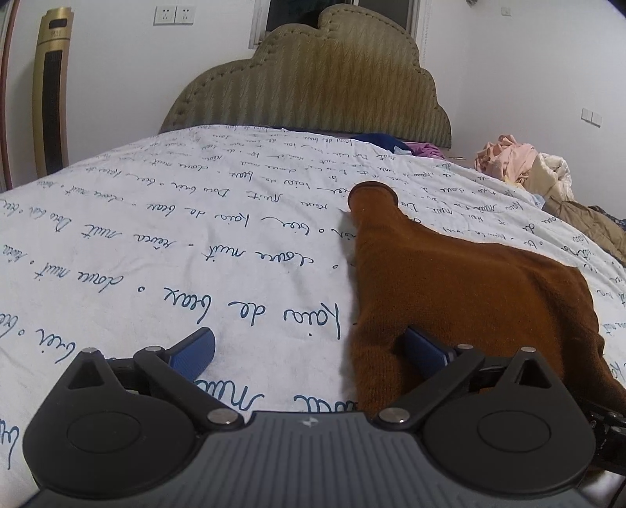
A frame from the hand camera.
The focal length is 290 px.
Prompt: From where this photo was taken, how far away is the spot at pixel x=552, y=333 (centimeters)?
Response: It's roughly 14.6 centimeters from the lens.

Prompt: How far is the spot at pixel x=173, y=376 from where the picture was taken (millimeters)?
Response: Its depth is about 76 millimeters.

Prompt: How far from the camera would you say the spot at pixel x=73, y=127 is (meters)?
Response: About 0.785 meters from the camera.

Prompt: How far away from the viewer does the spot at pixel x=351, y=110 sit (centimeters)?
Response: Depth: 145.5 centimeters.

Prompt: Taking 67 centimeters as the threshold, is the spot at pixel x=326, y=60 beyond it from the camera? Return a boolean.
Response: true

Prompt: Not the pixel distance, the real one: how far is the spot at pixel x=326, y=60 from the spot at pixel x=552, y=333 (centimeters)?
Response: I'd say 149.9 centimeters.

